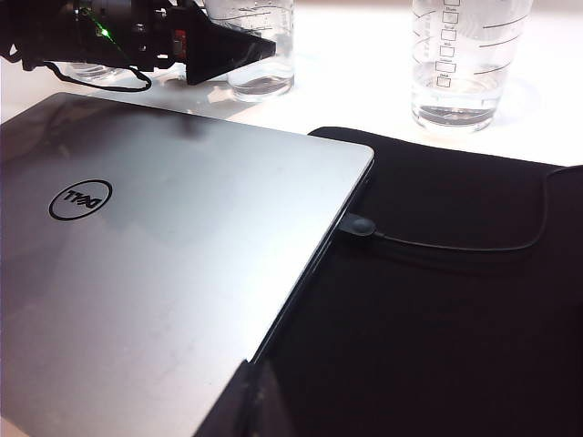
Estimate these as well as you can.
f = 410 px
What is the distance between pixel (475, 36) and the cup at (262, 80), measured point to point? (in centimetres)
18.3 cm

the depth at pixel (232, 33)? (in centimetres)
33.9 cm

Pixel (394, 381) is it farther from camera than the cup at (262, 80)? Yes or no?
No

Depth of the black mat at (437, 301) from the viewer? (in centimetres)
20.9 cm

Can you tell how far pixel (475, 36) is from the camera? (in centimetres)
27.2 cm

